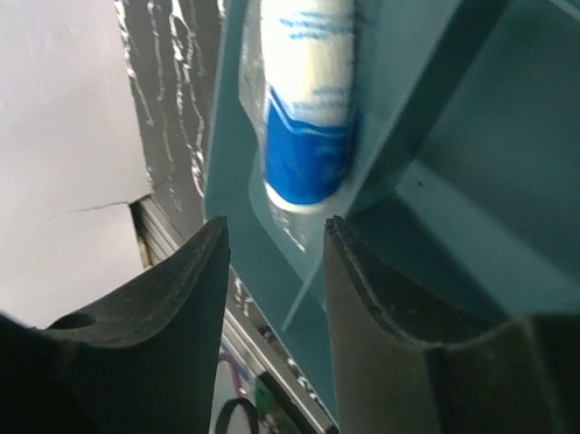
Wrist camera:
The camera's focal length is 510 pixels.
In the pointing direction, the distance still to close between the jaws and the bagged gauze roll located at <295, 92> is 4 cm.
